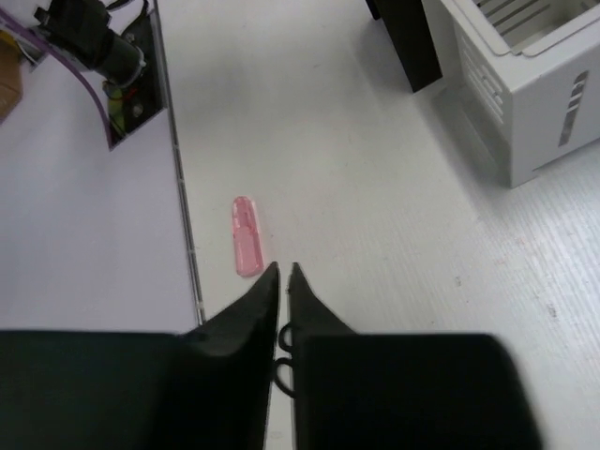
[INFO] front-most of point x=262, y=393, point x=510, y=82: point x=262, y=393
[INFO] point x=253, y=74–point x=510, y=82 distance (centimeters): 33.2
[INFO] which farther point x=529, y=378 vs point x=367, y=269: point x=367, y=269
